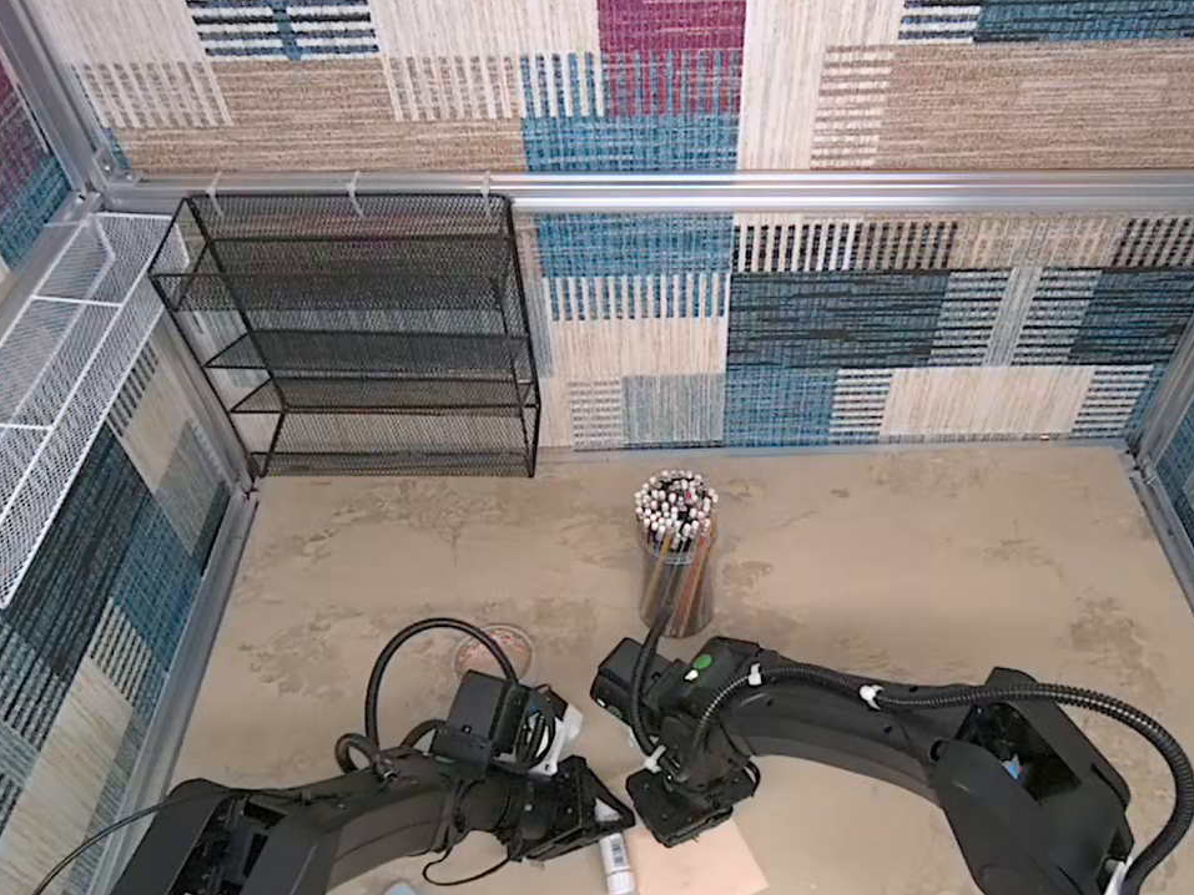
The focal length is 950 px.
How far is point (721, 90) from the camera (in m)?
0.896
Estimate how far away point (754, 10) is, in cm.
83.6
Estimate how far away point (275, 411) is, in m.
1.161
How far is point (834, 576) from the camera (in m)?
1.111
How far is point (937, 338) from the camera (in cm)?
114.0
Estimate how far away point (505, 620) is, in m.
1.065
